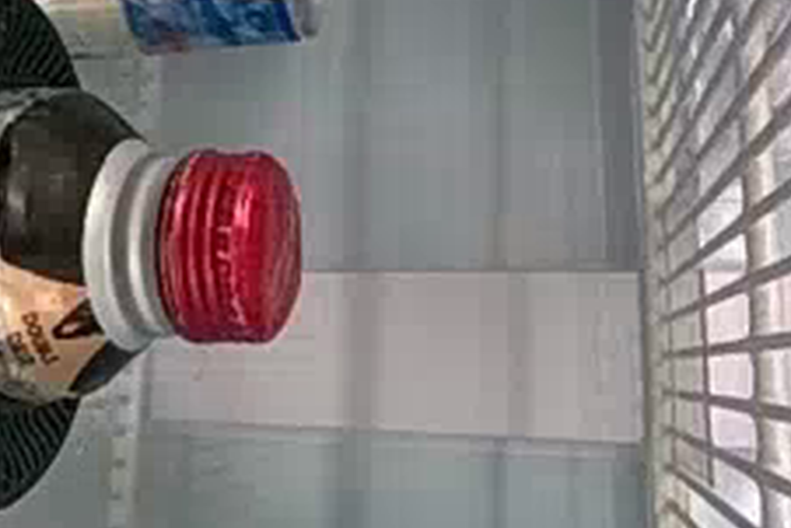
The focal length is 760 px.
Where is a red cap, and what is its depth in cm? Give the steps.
Position in the image: (229, 201)
Opposite edges: (229, 155), (229, 340)
Apparent size = 340 − 155 = 185 px
Physical size ≈ 3.3 cm
Distance = focal length × physical size / apparent size = 760 × 3.3 / 185 = 13.6 cm
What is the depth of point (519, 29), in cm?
42.5
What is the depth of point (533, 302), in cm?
38.4
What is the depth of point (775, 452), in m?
0.194
